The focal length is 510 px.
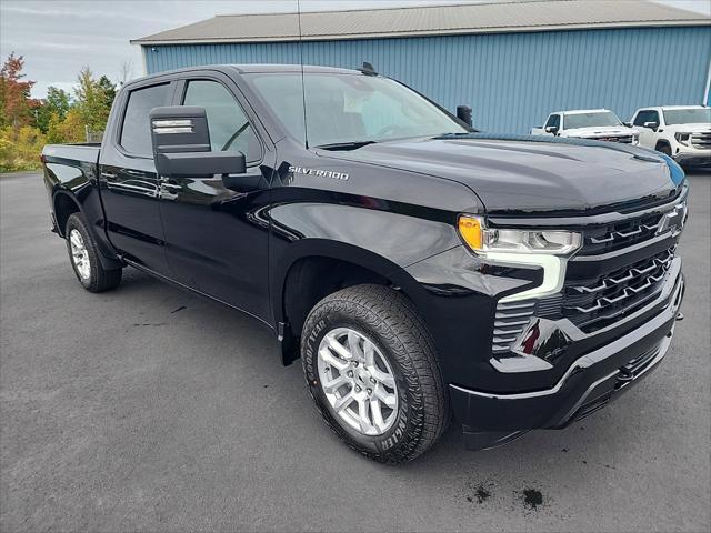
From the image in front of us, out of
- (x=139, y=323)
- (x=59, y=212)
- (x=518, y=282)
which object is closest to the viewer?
(x=518, y=282)

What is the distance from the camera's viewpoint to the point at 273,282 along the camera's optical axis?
2.57 m

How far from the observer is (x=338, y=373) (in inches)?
96.3

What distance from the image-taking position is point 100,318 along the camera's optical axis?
4203 millimetres

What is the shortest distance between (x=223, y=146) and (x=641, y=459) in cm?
262

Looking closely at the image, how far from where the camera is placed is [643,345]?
2.07m

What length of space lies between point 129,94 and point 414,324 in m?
3.18

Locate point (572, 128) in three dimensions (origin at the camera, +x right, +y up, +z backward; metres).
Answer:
(5.73, 3.65, -13.45)

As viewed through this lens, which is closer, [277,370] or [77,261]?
[277,370]

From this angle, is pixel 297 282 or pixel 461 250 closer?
pixel 461 250

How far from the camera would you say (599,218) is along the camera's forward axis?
5.88ft

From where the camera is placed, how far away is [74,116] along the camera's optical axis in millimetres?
37125

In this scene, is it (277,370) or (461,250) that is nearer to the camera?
(461,250)

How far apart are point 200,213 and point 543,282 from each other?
1952 millimetres

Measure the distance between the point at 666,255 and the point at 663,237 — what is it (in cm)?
22

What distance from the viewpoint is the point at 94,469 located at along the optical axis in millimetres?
2320

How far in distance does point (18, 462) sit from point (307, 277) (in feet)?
5.21

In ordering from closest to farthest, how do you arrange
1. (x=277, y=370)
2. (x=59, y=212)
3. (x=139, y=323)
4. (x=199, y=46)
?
(x=277, y=370)
(x=139, y=323)
(x=59, y=212)
(x=199, y=46)

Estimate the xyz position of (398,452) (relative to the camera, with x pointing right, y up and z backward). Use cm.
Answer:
(19, -81, -221)

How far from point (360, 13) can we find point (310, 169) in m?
24.6

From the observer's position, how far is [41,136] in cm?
3048

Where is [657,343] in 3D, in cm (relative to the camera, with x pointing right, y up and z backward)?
(130, -33, -220)

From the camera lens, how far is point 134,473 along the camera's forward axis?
2287mm
